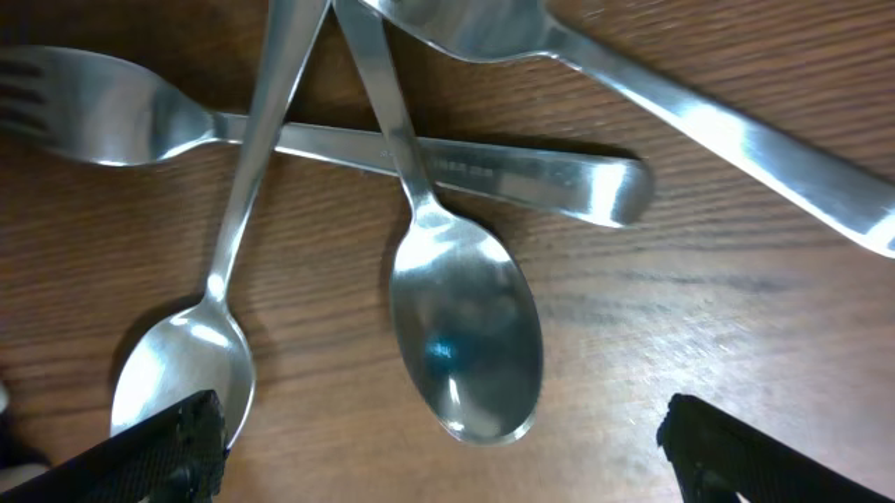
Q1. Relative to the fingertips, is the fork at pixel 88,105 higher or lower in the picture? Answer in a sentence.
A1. The fork at pixel 88,105 is higher in the picture.

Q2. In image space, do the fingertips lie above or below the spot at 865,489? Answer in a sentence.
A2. In the image, the fingertips are above the spot at 865,489.

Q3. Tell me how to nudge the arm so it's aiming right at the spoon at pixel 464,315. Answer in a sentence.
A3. The in-plane displacement between the gripper axis and the spoon at pixel 464,315 amounts to 0.6 cm to the right and 0.1 cm up.

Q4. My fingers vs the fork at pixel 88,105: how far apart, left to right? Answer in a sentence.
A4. Lining my fingers up with the fork at pixel 88,105 takes a sideways move of 9.8 cm to the left.

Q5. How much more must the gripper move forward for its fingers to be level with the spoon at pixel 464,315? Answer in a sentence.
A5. Along the tool axis, the spoon at pixel 464,315 sits beyond the tool tip by 3.8 cm.

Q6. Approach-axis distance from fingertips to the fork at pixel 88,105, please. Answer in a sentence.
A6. The remaining forward travel before the fingers are even with the fork at pixel 88,105 is 5.7 cm.

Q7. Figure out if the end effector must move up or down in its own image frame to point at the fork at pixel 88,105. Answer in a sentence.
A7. In this camera frame, the fingers aim at the fork at pixel 88,105 once they move up.

